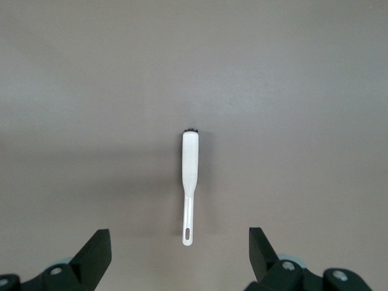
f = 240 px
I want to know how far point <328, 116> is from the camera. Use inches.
The range from the camera to point <328, 116> is 23.6 in.
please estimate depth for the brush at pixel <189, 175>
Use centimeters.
Looking through the camera, the brush at pixel <189, 175> is about 57.6 cm away.
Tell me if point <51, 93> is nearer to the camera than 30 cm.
no
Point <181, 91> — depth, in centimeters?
Point <181, 91> lies at roughly 59.8 cm from the camera.
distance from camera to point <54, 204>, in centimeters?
Point <54, 204> lies at roughly 63.9 cm from the camera.
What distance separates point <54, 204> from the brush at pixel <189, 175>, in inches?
The Euclidean distance from point <54, 204> to the brush at pixel <189, 175> measures 15.3 in.
